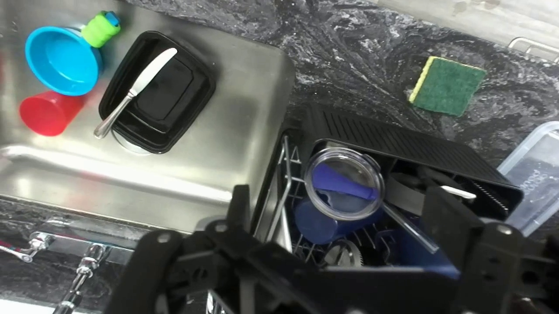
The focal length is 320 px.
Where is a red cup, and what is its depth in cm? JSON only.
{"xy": [49, 109], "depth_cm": 58.1}
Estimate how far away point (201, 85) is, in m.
0.611
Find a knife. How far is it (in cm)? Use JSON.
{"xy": [166, 56], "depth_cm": 58.2}
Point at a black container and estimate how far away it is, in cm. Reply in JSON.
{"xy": [154, 121], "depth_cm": 65.2}
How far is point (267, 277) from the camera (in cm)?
8.5
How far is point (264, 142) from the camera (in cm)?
66.0
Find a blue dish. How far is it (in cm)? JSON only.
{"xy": [64, 61], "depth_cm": 58.5}
